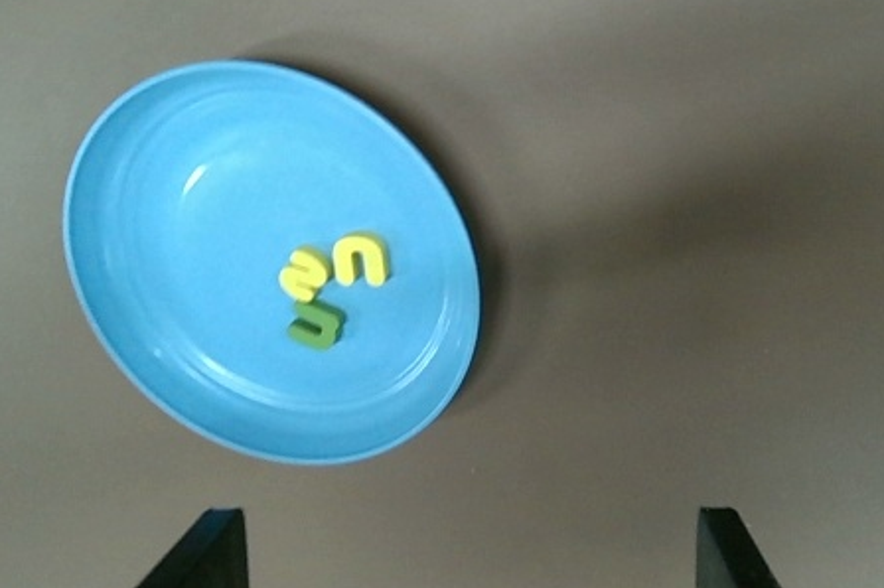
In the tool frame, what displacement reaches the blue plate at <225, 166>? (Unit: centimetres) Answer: left: 12.5, up: 7.7 and forward: 19.0
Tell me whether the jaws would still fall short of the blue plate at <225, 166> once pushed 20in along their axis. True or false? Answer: False
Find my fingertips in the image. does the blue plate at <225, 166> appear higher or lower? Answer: Higher
